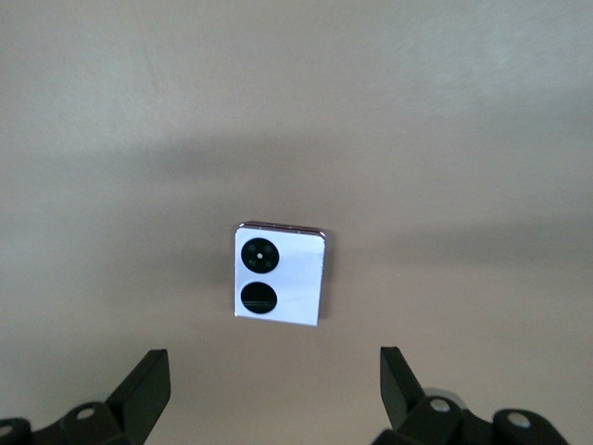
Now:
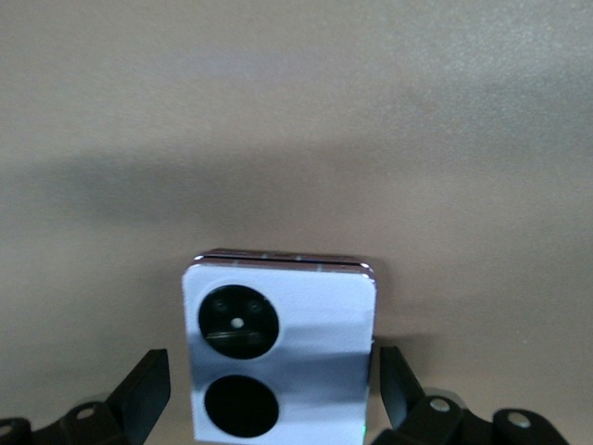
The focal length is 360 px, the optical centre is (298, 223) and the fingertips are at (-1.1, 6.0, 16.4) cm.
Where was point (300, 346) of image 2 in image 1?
[288, 268]
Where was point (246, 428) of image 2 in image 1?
[260, 309]
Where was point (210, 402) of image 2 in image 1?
[243, 295]
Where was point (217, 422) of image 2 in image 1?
[246, 305]
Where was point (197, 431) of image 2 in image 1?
[236, 310]
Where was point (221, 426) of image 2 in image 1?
[248, 308]
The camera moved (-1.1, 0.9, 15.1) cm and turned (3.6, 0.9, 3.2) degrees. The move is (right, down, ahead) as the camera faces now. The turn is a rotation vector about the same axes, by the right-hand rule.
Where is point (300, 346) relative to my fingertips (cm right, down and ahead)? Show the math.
Match in image 1: (288, 268)
Lens distortion: small
Without the rotation = (288, 268) rotated by (-3.6, -0.9, -3.2) degrees = (285, 292)
Disparity in y = 292 − 346 = -54 px
Pixels from centre = 292 − 223 = 69 px
Depth = (focal length × move down − pixels from centre × move ahead) / disparity = (360 × 0.9 − 69 × 15.1) / (-54) = (324 − 1041.9) / (-54) = -717.9 / (-54) = 13.3 cm
Right of the camera = (x − centre x) × depth / focal length = (300 − 298) × 13.3 / 360 = 0.1 cm
Down from the camera = (y − centre y) × depth / focal length = (346 − 223) × 13.3 / 360 = 4.5 cm
Offset = (right, down, depth) − fingertips = (0.1, 4.5, 13.3) − (-1.1, 6.0, 16.4) = (1.2, -1.5, -3.1) cm
Would the fingertips close on that exact spot? maybe
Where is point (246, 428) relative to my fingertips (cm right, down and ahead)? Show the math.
Match in image 1: (260, 309)
Lens distortion: small
Without the rotation = (260, 309) rotated by (-3.6, -0.9, -3.2) degrees = (259, 336)
Disparity in y = 336 − 428 = -92 px
Pixels from centre = 336 − 223 = 113 px
Depth = (focal length × move down − pixels from centre × move ahead) / disparity = (360 × 0.9 − 113 × 15.1) / (-92) = (324 − 1706.3) / (-92) = -1382.3 / (-92) = 15.0 cm
Right of the camera = (x − centre x) × depth / focal length = (246 − 298) × 15.0 / 360 = -2.2 cm
Down from the camera = (y − centre y) × depth / focal length = (428 − 223) × 15.0 / 360 = 8.5 cm
Offset = (right, down, depth) − fingertips = (-2.2, 8.5, 15.0) − (-1.1, 6.0, 16.4) = (-1.1, 2.5, -1.4) cm
Would the fingertips close on that exact spot? no
